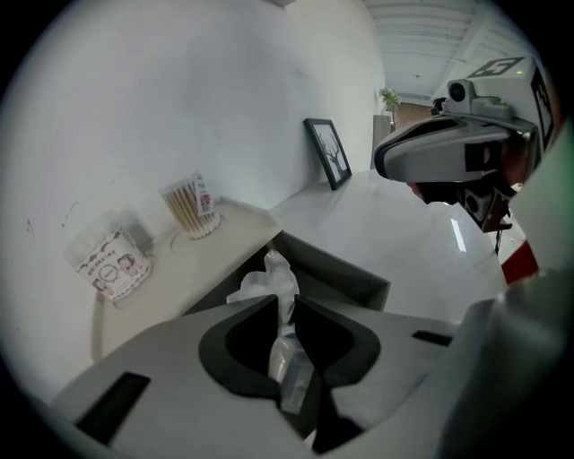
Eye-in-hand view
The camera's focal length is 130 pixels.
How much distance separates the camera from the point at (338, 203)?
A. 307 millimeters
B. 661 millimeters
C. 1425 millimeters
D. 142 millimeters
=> A
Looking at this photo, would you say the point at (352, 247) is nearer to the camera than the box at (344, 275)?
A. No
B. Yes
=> A
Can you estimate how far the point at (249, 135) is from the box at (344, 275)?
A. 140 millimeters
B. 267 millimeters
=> B
